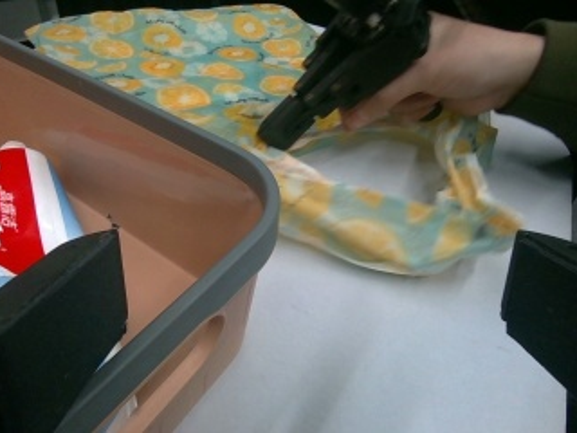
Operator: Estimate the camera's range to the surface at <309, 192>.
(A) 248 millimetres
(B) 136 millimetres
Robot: A
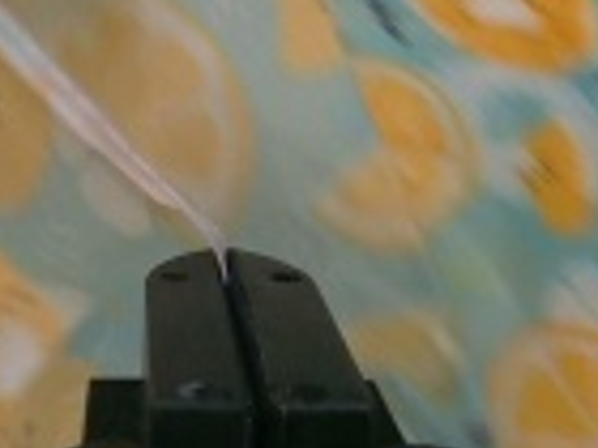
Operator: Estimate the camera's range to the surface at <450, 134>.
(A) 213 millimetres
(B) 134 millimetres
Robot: A
